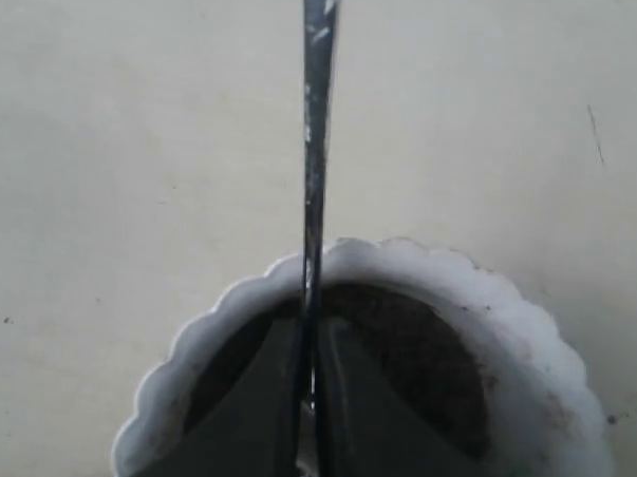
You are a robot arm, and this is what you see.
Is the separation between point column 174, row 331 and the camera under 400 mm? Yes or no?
Yes.
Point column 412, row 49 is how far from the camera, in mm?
Roughly 222 mm.
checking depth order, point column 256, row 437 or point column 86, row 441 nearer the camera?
Point column 256, row 437.
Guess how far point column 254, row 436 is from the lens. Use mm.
Roughly 72 mm.
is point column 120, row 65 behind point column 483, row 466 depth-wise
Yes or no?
Yes.
